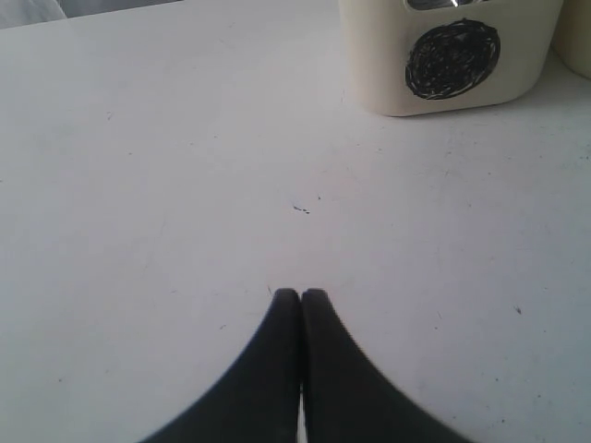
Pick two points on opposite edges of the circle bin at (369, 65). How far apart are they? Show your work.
True size ≈ 14.4 cm
Edges: (350, 58), (545, 58)
Apparent size = 545 - 350 = 195 px
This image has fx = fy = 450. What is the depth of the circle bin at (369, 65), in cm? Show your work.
Depth = focal length * true size / apparent size = 450 * 14.4 / 195 = 33.2 cm
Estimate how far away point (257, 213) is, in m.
0.323
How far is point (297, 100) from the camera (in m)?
0.423
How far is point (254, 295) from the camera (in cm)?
27.3
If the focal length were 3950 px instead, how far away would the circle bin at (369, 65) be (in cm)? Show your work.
Depth = focal length * true size / apparent size = 3950 * 14.4 / 195 = 291.7 cm
